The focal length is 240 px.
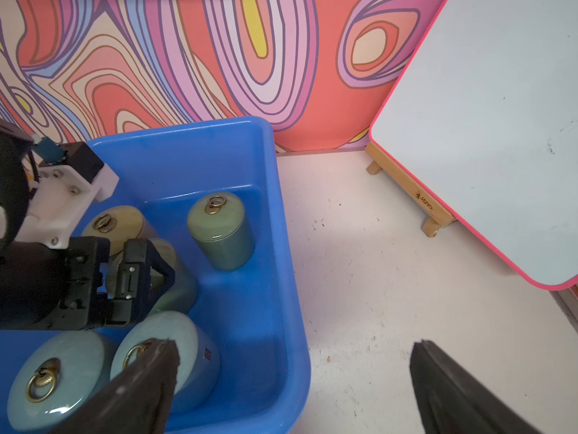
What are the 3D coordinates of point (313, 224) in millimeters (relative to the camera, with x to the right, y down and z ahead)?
(44, 12, 425)

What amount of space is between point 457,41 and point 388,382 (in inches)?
17.71

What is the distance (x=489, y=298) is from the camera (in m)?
0.329

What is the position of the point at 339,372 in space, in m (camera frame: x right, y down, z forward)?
(0.061, 0.175, 0.291)

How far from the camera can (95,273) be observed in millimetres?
201

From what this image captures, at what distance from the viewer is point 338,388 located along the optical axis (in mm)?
281

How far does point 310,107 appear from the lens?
0.514 meters

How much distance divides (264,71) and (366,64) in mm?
194

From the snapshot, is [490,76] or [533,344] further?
[490,76]

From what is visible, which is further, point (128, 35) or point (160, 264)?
point (128, 35)

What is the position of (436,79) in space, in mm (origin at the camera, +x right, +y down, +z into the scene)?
(234, -203, 373)

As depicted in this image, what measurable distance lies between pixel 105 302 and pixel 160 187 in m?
0.306

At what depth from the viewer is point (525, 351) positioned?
0.288 metres

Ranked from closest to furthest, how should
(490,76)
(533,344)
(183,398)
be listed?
(183,398), (533,344), (490,76)

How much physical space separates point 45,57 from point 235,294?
0.522 metres

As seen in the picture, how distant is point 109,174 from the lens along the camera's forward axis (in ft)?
0.846

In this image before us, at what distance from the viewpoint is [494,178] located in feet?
1.032

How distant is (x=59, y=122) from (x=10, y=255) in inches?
20.32

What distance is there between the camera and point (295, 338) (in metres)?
0.205

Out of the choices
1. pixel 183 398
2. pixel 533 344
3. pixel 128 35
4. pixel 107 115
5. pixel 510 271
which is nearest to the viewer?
pixel 183 398

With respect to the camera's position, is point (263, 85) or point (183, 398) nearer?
point (183, 398)

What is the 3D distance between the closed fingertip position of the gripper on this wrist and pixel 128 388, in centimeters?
5.6

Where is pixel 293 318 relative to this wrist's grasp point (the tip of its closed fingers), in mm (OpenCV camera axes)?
(0, 33, 119)

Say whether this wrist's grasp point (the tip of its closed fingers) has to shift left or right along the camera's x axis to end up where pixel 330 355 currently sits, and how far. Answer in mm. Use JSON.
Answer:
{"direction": "right", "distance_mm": 48}

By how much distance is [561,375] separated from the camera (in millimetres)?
272

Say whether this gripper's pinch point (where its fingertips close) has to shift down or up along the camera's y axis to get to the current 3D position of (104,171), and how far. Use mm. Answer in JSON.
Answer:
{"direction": "up", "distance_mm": 92}

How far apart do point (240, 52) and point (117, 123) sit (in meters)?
0.307
